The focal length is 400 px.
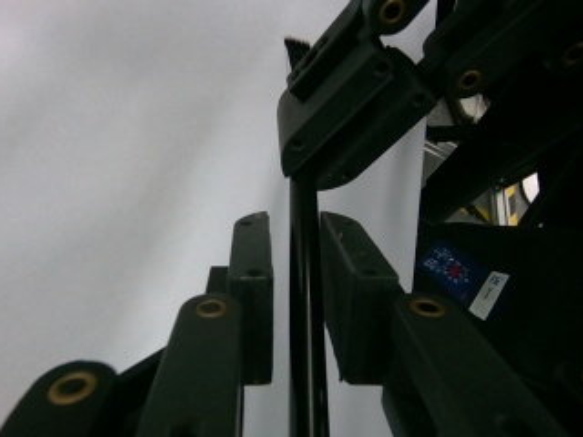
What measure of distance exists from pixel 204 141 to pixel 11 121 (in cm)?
8.6

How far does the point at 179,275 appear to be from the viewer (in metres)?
0.17

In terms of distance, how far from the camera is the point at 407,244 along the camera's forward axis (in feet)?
0.77

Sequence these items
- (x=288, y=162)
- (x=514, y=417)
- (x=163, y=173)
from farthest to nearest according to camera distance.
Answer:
(x=163, y=173), (x=288, y=162), (x=514, y=417)

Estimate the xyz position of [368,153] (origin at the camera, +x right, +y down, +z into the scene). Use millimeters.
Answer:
(18, -15, 93)

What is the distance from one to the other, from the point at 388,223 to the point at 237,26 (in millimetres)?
156

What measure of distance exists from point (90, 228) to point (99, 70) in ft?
0.28

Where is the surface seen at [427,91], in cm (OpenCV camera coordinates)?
(3.2, -3.0, 9.7)

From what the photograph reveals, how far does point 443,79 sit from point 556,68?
0.080 ft

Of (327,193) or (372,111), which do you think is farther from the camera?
(327,193)

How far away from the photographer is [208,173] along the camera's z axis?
0.20 meters

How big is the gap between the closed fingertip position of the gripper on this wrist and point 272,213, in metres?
0.09

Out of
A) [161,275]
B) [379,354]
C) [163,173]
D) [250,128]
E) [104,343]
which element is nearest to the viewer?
[379,354]

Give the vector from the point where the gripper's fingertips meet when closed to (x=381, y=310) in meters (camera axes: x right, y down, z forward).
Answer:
(0.015, 0.009, -0.041)

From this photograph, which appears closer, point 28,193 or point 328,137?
point 328,137

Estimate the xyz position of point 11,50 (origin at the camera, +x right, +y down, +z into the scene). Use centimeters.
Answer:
(-13.1, -7.9, 17.5)

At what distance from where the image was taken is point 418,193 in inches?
10.19

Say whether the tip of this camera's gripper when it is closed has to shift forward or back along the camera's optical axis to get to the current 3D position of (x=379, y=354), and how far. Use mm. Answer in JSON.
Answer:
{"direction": "back", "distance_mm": 38}

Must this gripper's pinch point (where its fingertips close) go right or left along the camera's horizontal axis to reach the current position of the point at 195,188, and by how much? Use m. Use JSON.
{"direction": "left", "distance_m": 0.047}

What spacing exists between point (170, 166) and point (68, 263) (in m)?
0.06

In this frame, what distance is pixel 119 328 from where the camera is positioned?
147mm

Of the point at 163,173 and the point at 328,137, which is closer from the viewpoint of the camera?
the point at 328,137

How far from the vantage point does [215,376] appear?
0.175ft

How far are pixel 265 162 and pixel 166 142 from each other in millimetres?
53

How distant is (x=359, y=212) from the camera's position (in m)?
0.23

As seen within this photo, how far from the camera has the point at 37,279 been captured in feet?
0.46

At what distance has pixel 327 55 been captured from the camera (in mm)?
86
